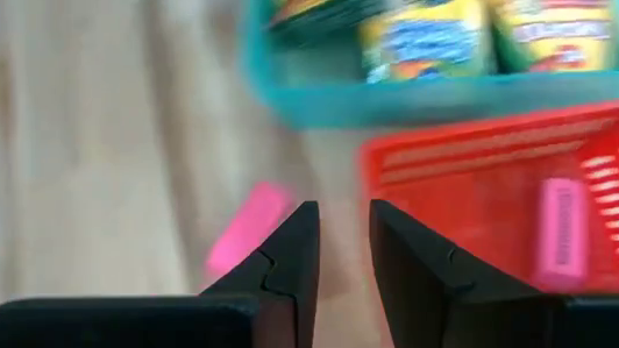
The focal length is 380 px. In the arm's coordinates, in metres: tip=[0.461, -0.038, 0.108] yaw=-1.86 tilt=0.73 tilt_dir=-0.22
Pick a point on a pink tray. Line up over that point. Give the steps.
Pink tray: pixel (481, 161)
Going straight down, the gripper lands at: (343, 253)
Error right in the picture ≈ 0.077 m
Error up in the picture ≈ 0.047 m
Picture right, in the arm's axes = (cos(yaw), sin(yaw)) = (cos(-1.86), sin(-1.86)) = (-0.285, -0.958)
Picture up, in the arm's axes = (-sin(yaw), cos(yaw)) = (0.958, -0.285)
Move = error right · picture right + error up · picture up = 0.077 · (-0.285, -0.958) + 0.047 · (0.958, -0.285) = (0.023, -0.087) m
Target = tip + move = (0.461, -0.038) + (0.023, -0.087) = (0.484, -0.125) m
Distance to move = √(0.023² + (-0.087)²) = 0.090 m
Lined up to begin with (within 0.02 m)? 0.090 ≥ 0.02, so no
